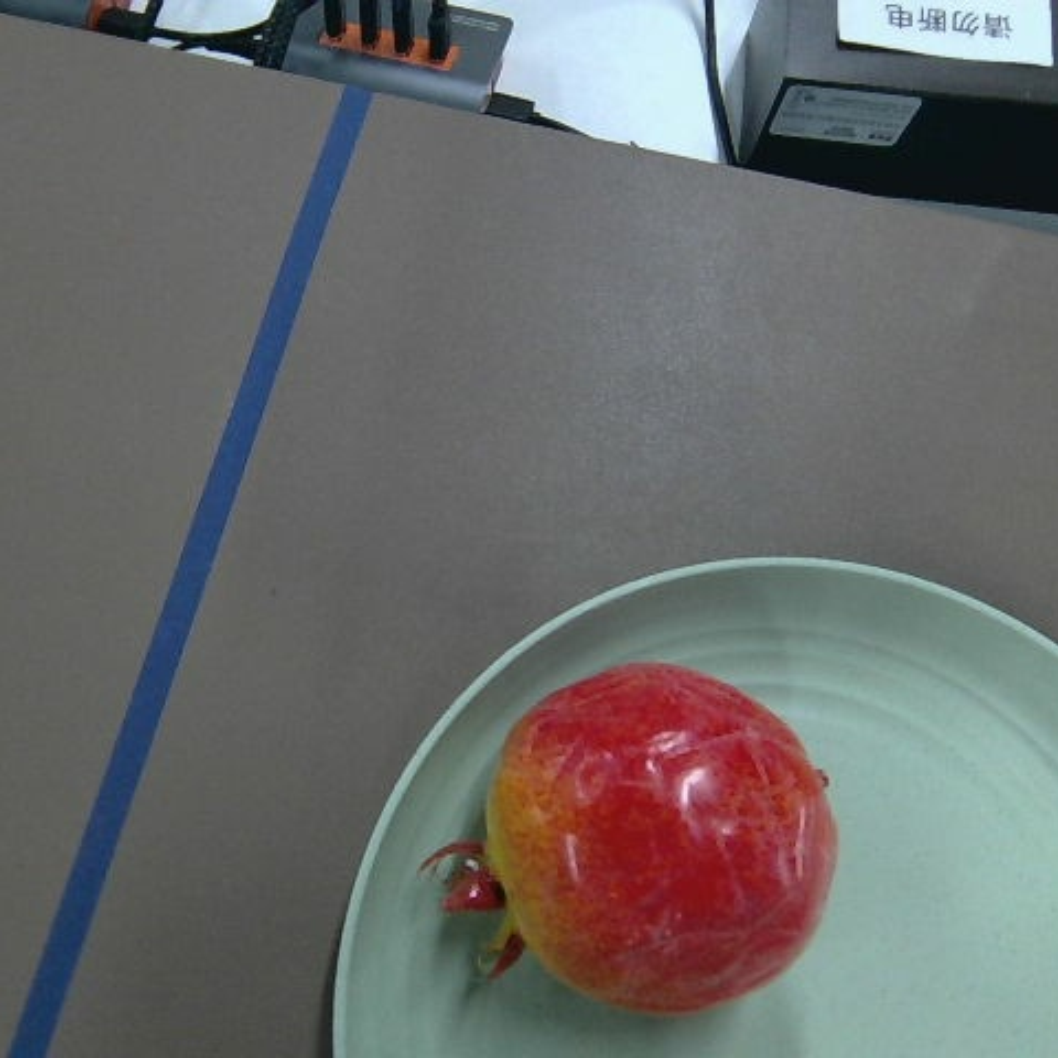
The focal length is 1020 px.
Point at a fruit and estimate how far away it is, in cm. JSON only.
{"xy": [655, 858], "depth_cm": 20.7}
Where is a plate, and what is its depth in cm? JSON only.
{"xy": [988, 926], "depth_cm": 26.4}
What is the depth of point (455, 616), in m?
0.294
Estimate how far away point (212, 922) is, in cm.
27.5
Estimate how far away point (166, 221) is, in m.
0.328
